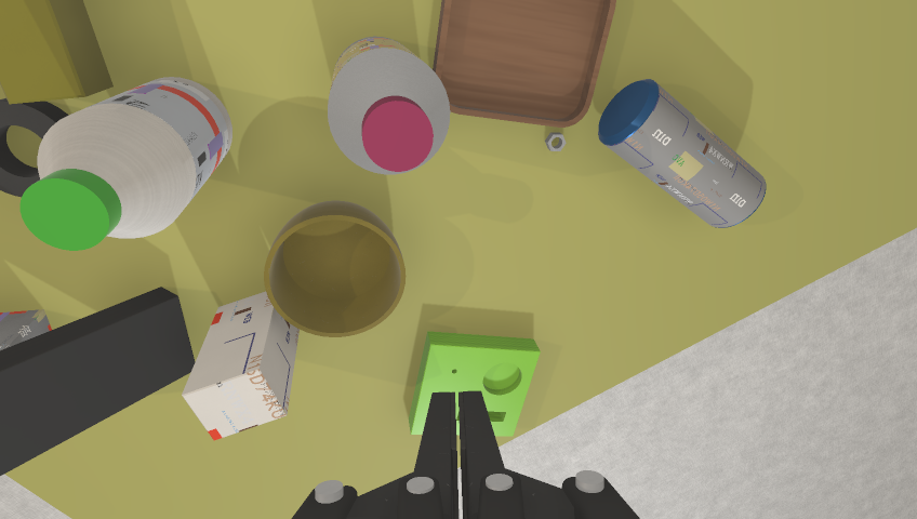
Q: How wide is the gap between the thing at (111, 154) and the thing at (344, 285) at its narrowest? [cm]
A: 6 cm
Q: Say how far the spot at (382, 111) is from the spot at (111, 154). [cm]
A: 12 cm
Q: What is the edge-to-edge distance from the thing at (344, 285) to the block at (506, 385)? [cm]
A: 6 cm
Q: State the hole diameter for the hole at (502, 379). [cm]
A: 4 cm
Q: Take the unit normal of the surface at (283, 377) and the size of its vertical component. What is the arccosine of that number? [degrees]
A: 90 deg
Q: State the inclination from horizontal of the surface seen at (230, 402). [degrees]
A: 0 deg
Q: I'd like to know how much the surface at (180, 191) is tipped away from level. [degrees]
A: 60 deg
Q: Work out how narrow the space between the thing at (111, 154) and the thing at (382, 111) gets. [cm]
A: 7 cm
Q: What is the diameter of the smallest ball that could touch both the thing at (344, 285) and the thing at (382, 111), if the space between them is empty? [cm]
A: 5 cm
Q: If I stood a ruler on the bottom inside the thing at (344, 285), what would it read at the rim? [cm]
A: 4 cm
